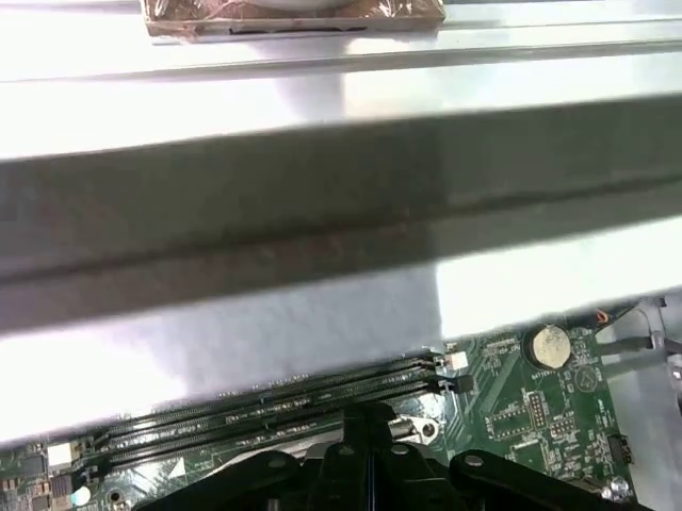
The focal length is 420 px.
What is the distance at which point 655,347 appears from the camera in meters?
0.226

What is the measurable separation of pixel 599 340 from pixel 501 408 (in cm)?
7.7

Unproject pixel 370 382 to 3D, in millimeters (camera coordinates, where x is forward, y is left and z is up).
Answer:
(179, -14, -52)

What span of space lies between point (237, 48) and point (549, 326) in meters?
0.204

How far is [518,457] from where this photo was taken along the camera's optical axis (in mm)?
190

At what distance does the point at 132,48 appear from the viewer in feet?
0.674

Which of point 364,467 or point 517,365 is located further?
point 517,365

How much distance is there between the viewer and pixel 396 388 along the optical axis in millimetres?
182

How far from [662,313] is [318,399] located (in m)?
0.202

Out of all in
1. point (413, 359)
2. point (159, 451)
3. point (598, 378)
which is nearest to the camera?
point (159, 451)

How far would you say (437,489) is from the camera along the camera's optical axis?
0.375ft

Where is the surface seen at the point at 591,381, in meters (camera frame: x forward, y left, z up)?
(0.203, -0.123, -0.059)

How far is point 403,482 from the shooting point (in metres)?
0.119

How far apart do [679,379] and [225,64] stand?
29.0 centimetres

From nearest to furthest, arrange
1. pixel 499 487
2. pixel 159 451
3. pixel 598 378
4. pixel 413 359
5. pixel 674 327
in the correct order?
pixel 499 487
pixel 159 451
pixel 413 359
pixel 598 378
pixel 674 327

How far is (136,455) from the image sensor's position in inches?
6.26

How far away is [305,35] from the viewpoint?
0.221 m

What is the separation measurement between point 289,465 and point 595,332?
16.4 cm

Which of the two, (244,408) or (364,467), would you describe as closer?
(364,467)

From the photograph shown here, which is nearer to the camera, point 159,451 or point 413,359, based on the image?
point 159,451

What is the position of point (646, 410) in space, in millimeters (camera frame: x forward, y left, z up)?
(222, -164, -80)

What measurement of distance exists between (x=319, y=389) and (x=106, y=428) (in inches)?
3.20

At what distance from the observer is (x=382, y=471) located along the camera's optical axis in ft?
0.434
